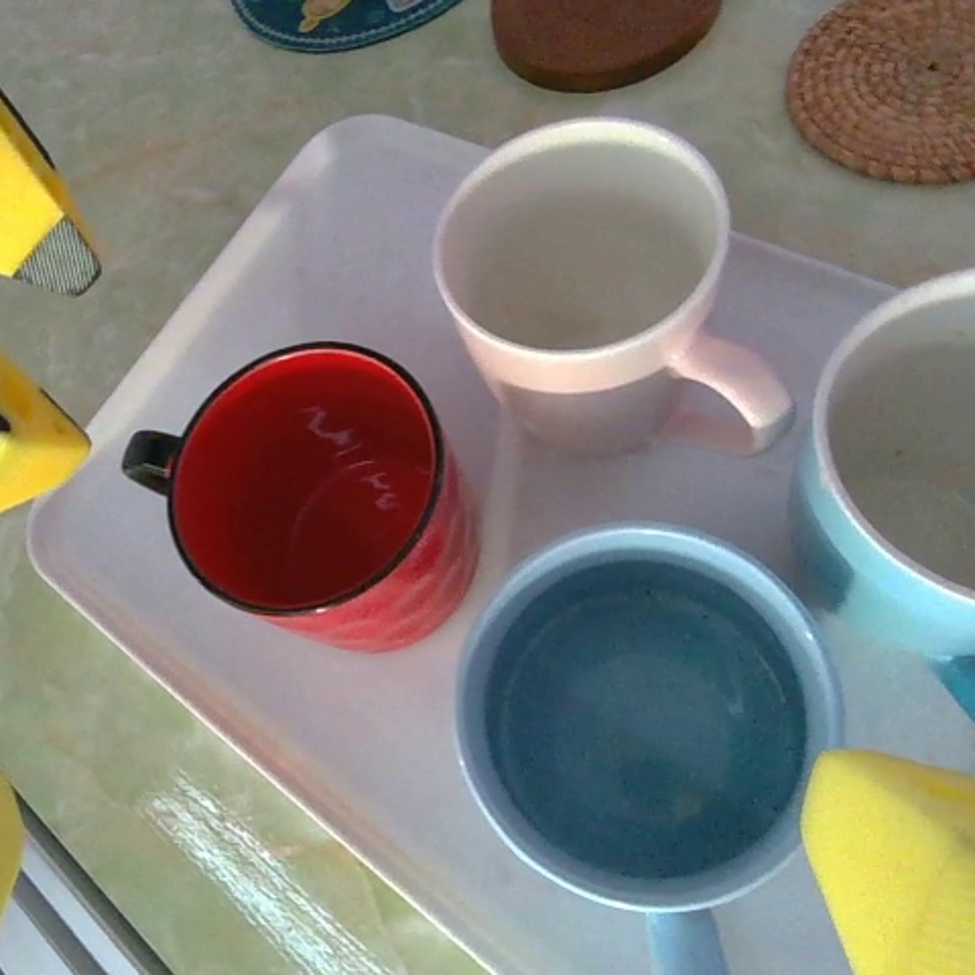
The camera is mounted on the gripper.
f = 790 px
- If the robot visits the blue mug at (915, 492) first and then the red cup at (311, 482), which way does it travel between them, right or left?
- Left.
- Measuring in pixels up from the bottom edge of the photo, is the grey-blue cup at (648, 699) at a greater height than the blue mug?
- No.
- If the grey-blue cup at (648, 699) and the red cup at (311, 482) swapped places, would the grey-blue cup at (648, 699) end up farther left in the picture?
- Yes.
- Which should a helper touch first if told to work through the objects from left to right in this photo, the blue mug or the grey-blue cup at (648, 699)?
- The grey-blue cup.
